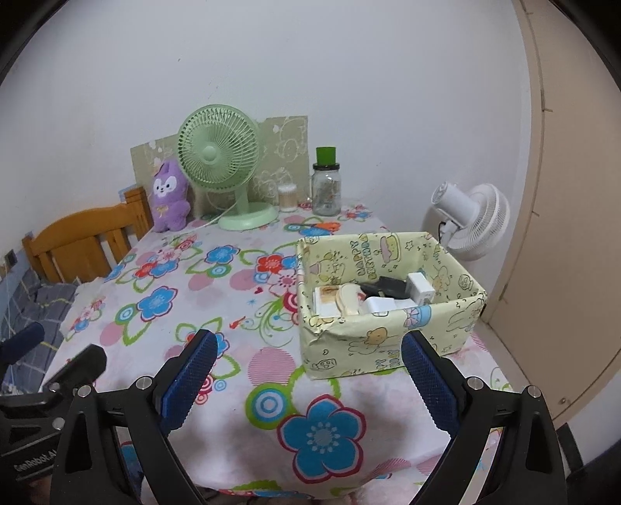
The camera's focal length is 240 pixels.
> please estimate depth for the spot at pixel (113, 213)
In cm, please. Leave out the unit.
62.7
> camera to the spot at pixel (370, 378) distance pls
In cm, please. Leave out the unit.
24.3
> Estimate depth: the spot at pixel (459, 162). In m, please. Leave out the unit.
0.729
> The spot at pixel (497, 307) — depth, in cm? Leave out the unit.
105.3
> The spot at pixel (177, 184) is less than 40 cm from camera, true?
Nope
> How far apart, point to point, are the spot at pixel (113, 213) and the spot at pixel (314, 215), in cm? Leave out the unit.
71.4
